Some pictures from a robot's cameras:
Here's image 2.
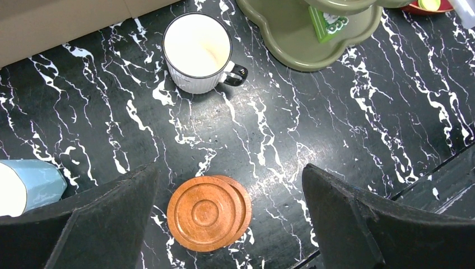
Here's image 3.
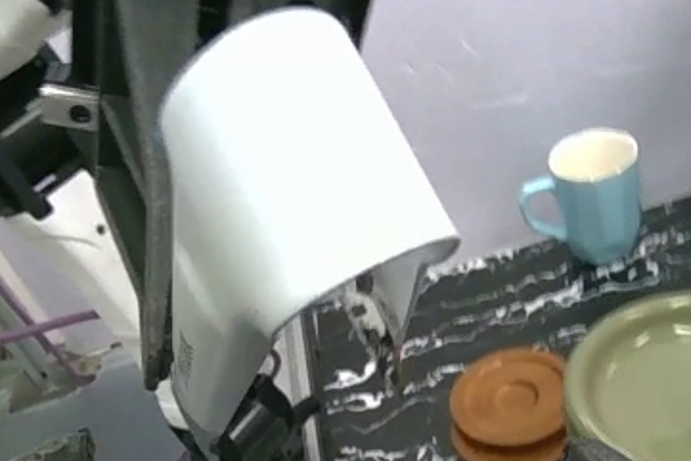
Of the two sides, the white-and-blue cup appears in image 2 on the left.
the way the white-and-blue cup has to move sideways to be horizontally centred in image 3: left.
